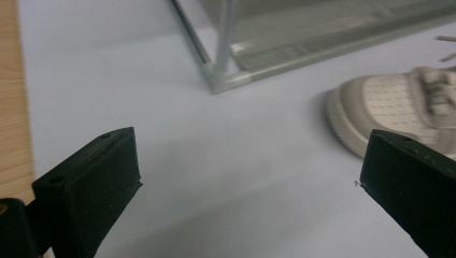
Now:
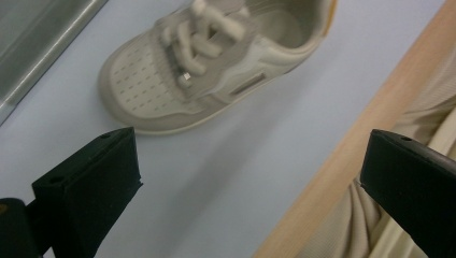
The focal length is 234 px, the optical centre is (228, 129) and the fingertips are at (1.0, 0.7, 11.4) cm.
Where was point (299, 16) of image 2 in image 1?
out of view
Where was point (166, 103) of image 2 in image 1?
[407, 122]
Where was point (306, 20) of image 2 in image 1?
out of view
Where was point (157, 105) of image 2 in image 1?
[398, 121]
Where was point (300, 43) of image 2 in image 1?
out of view
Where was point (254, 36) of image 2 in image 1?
out of view
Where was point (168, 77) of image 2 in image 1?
[419, 104]
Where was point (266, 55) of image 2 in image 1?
out of view
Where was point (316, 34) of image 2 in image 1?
out of view
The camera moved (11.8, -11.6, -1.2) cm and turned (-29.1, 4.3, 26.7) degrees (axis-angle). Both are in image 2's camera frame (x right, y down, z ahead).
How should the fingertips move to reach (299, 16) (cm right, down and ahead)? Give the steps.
Same point in image 1: out of view, so can't triangulate
Depth by eye ≈ 15.7 cm
Right of the camera = (x − centre x) × depth / focal length = (299 − 228) × 15.7 / 234 = 4.8 cm
Down from the camera = (y − centre y) × depth / focal length = (16 − 129) × 15.7 / 234 = -7.6 cm
From the fingertips = (right, down, depth) − fingertips = (4.8, -7.6, 15.7) − (1.0, 0.7, 11.4) = (3.8, -8.3, 4.3) cm
Between the fingers? no
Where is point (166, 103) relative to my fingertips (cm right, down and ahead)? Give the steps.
Same point in image 1: (407, 122)
Lens distortion: small
Corrected for the turn = (407, 122) rotated by (29.1, -4.3, -26.7) degrees = (366, -103)
Disparity in y = -103 − 103 = -206 px
Pixels from centre = -103 − 129 = -232 px
Depth = (focal length × move down − pixels from centre × move ahead) / disparity = (234 × (-11.6) − (-232) × (-1.2)) / (-206) = (-2714.4 − 278.4) / (-206) = -2992.8 / (-206) = 14.5 cm
Right of the camera = (x − centre x) × depth / focal length = (166 − 228) × 14.5 / 234 = -3.8 cm
Down from the camera = (y − centre y) × depth / focal length = (103 − 129) × 14.5 / 234 = -1.6 cm
From the fingertips = (right, down, depth) − fingertips = (-3.8, -1.6, 14.5) − (1.0, 0.7, 11.4) = (-4.8, -2.3, 3.1) cm
Between the fingers? no
